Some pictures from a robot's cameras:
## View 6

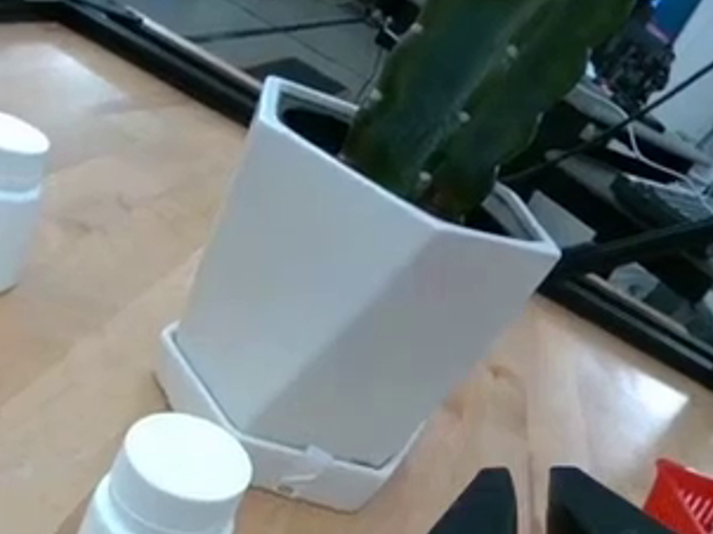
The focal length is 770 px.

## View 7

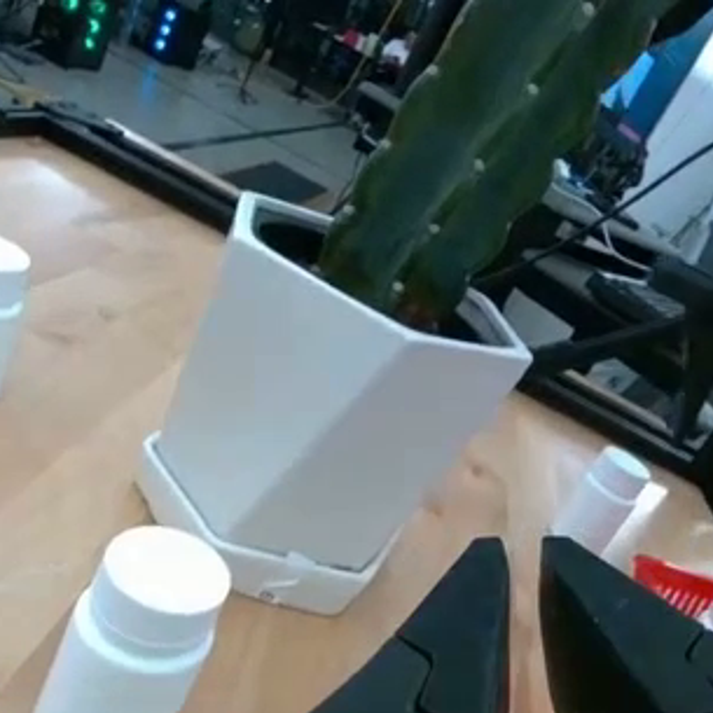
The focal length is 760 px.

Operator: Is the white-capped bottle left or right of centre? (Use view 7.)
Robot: left
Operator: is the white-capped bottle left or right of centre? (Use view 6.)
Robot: left
